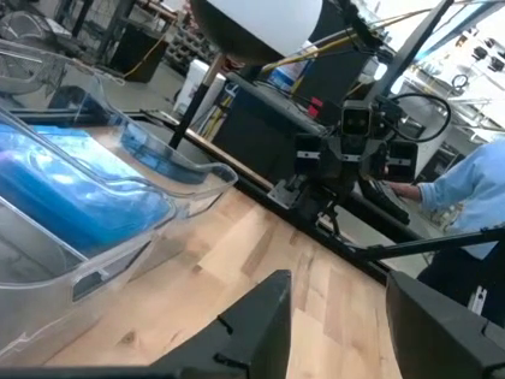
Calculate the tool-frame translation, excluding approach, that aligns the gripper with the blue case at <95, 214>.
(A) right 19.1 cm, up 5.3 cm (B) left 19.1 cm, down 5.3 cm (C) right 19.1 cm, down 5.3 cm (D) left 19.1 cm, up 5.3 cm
B
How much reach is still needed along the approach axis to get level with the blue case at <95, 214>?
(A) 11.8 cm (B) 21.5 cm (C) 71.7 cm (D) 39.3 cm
B
